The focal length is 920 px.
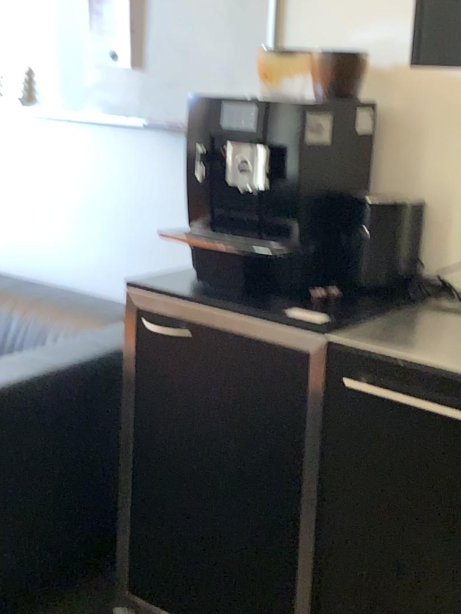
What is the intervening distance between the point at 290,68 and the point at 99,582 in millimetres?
1473

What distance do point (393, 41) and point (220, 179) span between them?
0.59 m

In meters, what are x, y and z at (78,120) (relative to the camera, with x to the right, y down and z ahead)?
(-0.51, -0.62, 3.04)

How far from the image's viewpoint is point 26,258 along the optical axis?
3.32 metres

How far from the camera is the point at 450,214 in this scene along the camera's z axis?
7.48 feet

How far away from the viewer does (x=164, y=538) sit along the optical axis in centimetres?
228

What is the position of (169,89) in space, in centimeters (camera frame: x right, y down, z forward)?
(-19, -66, 276)

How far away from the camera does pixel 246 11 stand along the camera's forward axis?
8.29 ft

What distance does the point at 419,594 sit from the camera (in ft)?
5.94

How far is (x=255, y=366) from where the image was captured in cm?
200

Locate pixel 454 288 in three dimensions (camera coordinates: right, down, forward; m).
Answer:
(0.56, -0.05, 2.30)

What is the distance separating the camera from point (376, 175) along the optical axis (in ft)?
7.77

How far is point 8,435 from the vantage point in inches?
88.7

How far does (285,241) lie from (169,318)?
0.32m

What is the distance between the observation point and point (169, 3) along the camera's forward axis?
2.70 m
